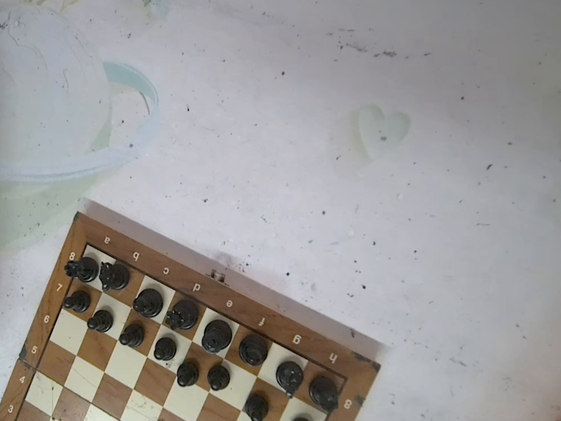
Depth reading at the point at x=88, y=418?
about 9.6 inches
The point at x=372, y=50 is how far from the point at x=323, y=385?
about 8.5 inches
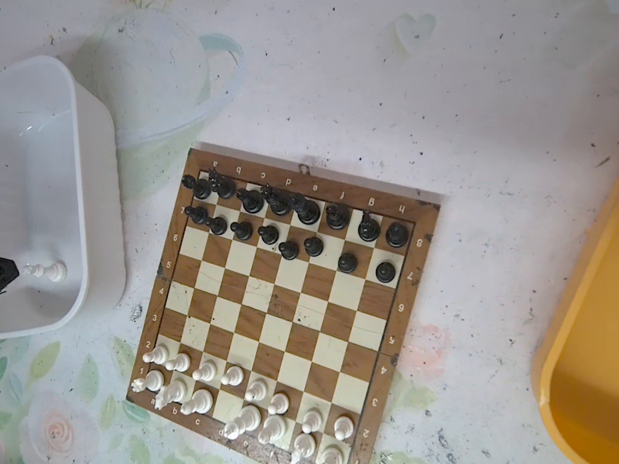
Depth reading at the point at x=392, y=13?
about 14.4 inches
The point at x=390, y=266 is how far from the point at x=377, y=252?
about 0.7 inches
